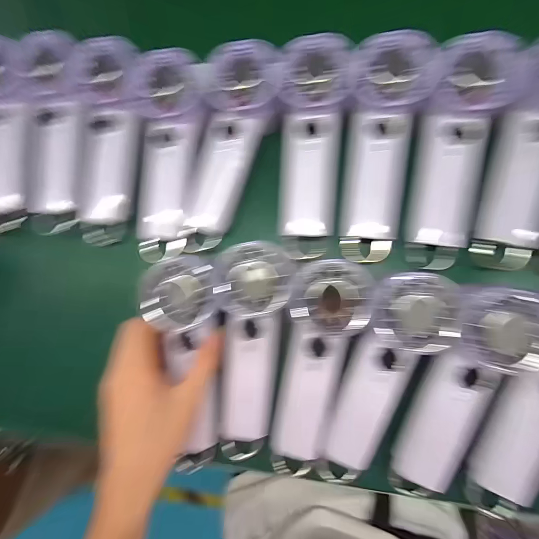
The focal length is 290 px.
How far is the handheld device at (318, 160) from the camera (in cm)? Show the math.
Edge pixels: (319, 33), (303, 259)
Physical size ≈ 21.3 cm
Size in pixels = √((319 - 303)² + (259 - 33)²) = 227 px
Depth = focal length · physical size / size in pixels = 290 · 21.3 / 227 = 27.2 cm
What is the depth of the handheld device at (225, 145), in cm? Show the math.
Edge pixels: (243, 40), (213, 247)
Physical size ≈ 20.6 cm
Size in pixels = √((243 - 213)² + (247 - 40)²) = 209 px
Depth = focal length · physical size / size in pixels = 290 · 20.6 / 209 = 28.6 cm
